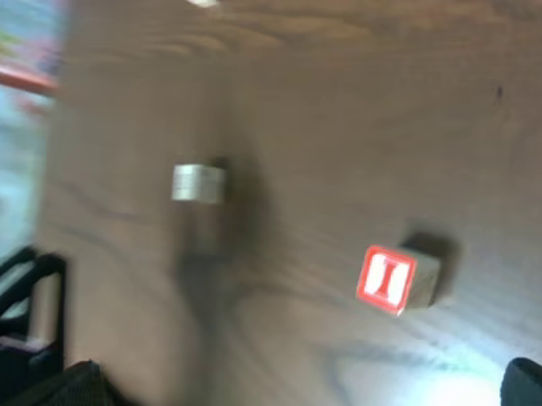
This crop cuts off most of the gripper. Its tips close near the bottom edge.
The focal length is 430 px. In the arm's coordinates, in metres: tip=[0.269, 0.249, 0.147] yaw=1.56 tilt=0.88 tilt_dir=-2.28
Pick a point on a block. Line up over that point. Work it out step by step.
Block: at (399, 276)
Going straight down, the gripper lands at: (518, 330)
Error right in the image ≈ -0.046 m
Error up in the image ≈ 0.027 m
Image right, in the arm's axes = (cos(yaw), sin(yaw)) = (cos(1.56), sin(1.56)) = (0.011, 1.000)
Image up, in the arm's axes = (-sin(yaw), cos(yaw)) = (-1.000, 0.011)
Move = error right × image right + error up × image up = -0.046 × (0.011, 1.000) + 0.027 × (-1.000, 0.011) = (-0.028, -0.046) m
Goal = tip + move = (0.269, 0.249) + (-0.028, -0.046) = (0.241, 0.203) m
Length of the move = √((-0.028)² + (-0.046)²) = 0.054 m
Lined up to begin with (within 0.02 m)? 0.054 ≥ 0.02, so no
